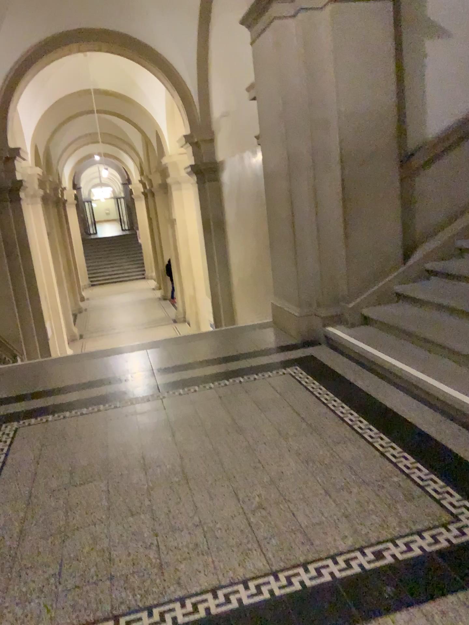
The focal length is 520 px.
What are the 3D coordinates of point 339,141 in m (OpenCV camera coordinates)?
(0.89, -1.38, 4.36)

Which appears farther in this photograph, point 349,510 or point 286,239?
point 286,239

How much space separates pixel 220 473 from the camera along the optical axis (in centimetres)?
273

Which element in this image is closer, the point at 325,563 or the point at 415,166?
the point at 325,563

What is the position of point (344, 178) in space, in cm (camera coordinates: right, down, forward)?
(94, -108, 439)

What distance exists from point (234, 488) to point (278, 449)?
1.45 ft

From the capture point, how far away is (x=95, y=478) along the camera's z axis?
2812mm

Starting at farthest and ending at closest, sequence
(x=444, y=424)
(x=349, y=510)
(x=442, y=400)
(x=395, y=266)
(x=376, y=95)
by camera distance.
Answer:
(x=395, y=266)
(x=376, y=95)
(x=442, y=400)
(x=444, y=424)
(x=349, y=510)

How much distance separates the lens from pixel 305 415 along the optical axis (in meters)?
3.34

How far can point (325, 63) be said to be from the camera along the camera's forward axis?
168 inches

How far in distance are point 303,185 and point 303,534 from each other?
3.12 m

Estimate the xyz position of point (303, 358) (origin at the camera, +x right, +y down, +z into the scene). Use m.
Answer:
(0.60, 0.46, 4.47)

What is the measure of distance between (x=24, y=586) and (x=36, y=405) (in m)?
2.13

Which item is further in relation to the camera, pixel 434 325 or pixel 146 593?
pixel 434 325

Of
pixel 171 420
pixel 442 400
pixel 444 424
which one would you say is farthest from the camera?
pixel 171 420

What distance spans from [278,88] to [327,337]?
221cm

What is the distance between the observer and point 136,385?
4266 millimetres

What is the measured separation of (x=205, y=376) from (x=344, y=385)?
46.5 inches

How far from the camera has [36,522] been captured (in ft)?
8.09

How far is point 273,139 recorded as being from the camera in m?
4.75

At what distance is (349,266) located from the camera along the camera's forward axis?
4535mm

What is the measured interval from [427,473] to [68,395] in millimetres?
2824

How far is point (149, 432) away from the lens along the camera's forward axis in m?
3.34
